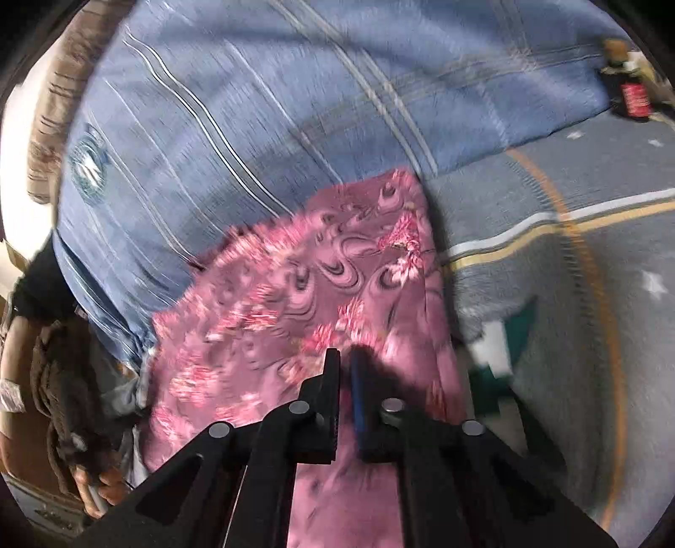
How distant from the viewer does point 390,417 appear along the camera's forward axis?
0.07m

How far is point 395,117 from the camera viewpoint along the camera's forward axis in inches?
6.90

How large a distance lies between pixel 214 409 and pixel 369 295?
6.39 inches

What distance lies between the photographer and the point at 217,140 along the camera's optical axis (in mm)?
213

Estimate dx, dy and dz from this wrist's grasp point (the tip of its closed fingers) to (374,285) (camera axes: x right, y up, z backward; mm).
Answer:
(18, 38, -15)

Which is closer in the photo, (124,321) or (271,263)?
(271,263)

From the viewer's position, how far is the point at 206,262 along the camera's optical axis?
308mm

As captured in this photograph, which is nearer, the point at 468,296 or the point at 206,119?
the point at 468,296

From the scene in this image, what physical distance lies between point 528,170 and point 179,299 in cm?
46.3

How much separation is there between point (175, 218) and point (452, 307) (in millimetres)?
325

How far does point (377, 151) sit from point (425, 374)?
0.610ft

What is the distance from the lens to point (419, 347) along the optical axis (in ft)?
0.35

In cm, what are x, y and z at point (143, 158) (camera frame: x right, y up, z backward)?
(-25.1, 16.6, -22.8)

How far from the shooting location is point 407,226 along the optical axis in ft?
0.52

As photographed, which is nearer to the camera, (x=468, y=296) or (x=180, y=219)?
(x=468, y=296)

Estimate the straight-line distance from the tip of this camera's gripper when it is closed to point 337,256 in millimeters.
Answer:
79

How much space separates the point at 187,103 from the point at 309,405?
0.30 m

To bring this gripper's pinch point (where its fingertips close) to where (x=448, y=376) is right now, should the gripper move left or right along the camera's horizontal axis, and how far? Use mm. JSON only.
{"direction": "right", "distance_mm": 43}

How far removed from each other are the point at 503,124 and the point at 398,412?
0.666 feet

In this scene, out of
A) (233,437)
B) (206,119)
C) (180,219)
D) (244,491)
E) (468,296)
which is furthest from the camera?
(180,219)

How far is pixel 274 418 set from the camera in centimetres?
7.0

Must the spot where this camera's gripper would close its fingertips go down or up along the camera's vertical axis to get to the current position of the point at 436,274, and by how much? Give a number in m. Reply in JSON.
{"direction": "up", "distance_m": 0.044}

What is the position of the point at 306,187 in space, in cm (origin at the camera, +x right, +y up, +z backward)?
(-3.3, 9.9, -24.0)

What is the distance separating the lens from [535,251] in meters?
0.10

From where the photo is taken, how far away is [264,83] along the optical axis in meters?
0.17

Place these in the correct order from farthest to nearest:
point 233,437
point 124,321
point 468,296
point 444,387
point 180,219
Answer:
point 124,321
point 180,219
point 468,296
point 444,387
point 233,437

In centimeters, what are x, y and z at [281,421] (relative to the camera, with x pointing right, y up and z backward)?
(-1.8, -4.0, -7.0)
